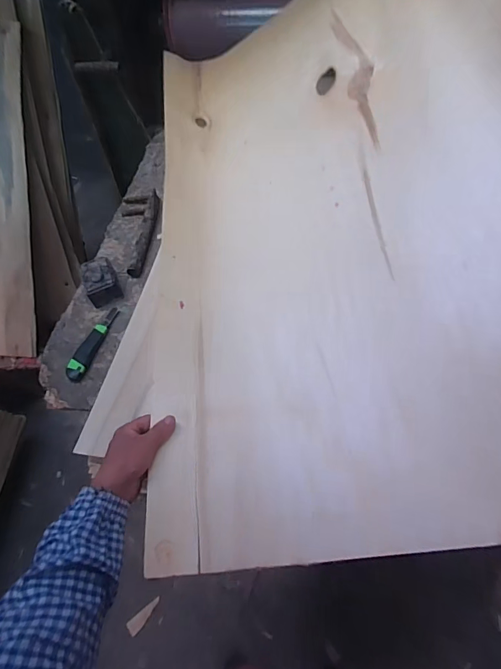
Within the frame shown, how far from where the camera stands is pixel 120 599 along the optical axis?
119.9cm

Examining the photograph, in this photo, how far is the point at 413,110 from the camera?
2.277 ft

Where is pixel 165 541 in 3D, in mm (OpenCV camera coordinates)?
(-106, 258, 504)

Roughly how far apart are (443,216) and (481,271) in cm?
11.1

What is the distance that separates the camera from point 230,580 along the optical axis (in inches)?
49.26

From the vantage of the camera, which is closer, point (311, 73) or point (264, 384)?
point (264, 384)

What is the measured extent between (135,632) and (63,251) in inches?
54.14

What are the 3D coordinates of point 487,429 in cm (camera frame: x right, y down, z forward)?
(29.6, 11.8, 50.5)

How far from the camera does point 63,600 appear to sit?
0.389 m

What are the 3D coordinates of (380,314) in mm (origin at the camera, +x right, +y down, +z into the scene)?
(203, -31, 628)

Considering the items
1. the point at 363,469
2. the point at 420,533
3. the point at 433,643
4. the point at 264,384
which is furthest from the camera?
the point at 433,643

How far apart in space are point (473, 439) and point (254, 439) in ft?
0.947

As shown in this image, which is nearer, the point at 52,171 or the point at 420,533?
the point at 420,533

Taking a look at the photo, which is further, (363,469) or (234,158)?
(234,158)

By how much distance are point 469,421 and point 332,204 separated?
1.418ft

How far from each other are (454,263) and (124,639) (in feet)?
4.322

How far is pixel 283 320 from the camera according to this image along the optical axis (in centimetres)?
67.9

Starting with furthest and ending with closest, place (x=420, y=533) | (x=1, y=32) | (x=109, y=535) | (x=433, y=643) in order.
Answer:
(x=1, y=32), (x=433, y=643), (x=420, y=533), (x=109, y=535)

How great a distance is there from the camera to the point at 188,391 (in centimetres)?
62.1

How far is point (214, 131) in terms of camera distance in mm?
973

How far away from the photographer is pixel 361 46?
2.683 ft

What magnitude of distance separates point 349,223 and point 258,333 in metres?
0.252

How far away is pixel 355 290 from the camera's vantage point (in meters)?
0.663
